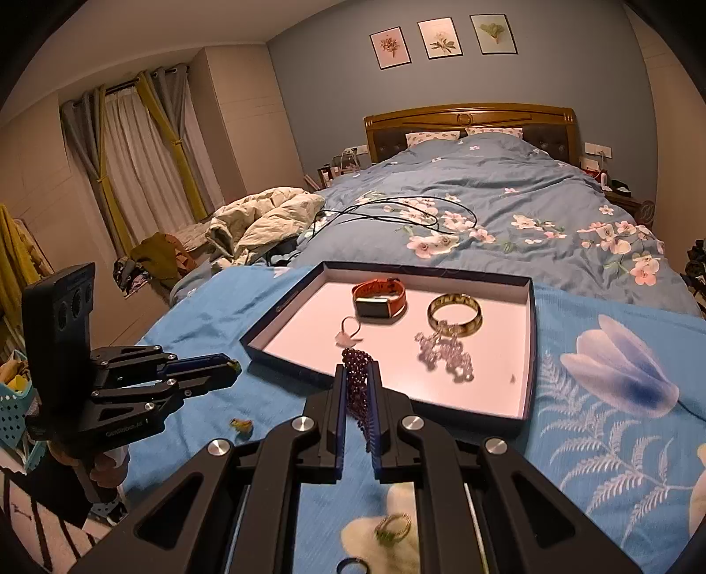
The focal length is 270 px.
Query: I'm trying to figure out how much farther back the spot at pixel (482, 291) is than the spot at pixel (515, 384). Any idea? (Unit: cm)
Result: 10.0 cm
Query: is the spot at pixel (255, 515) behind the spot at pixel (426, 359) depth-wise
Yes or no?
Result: no
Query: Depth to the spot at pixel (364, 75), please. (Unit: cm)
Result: 178.1 cm
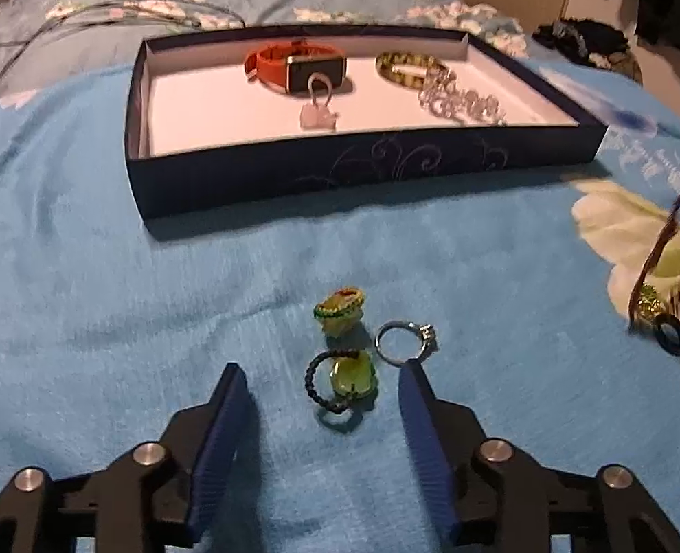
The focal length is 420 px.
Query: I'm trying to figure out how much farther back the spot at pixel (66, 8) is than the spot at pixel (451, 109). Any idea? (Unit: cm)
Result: 26.8 cm
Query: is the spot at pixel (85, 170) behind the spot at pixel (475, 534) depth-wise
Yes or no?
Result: yes
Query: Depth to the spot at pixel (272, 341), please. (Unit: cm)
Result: 14.3 cm
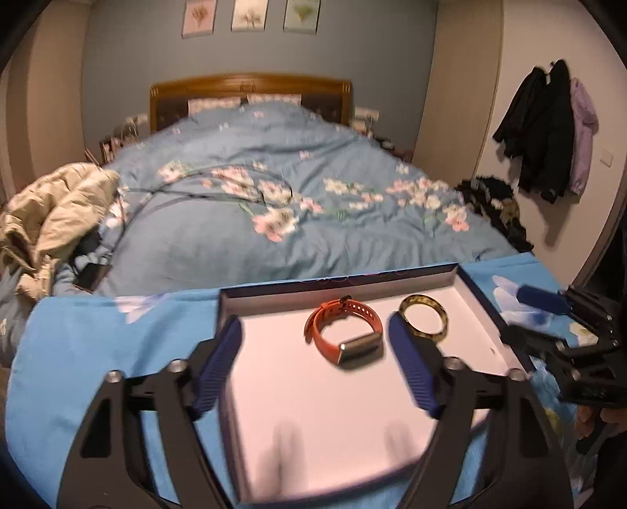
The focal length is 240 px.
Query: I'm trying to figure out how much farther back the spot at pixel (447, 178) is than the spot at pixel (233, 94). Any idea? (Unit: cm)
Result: 32.8 cm
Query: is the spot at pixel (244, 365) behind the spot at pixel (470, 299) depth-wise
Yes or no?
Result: no
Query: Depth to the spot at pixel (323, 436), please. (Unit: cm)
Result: 14.2 cm
